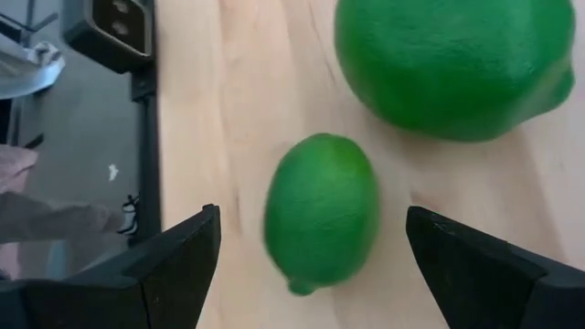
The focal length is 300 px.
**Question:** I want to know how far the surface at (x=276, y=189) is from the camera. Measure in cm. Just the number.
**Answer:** 11.8

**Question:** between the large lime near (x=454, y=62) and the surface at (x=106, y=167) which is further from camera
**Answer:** surface at (x=106, y=167)

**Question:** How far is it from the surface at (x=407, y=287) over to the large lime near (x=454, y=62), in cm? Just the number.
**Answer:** 9.8

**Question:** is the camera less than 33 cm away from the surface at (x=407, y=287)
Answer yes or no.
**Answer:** yes

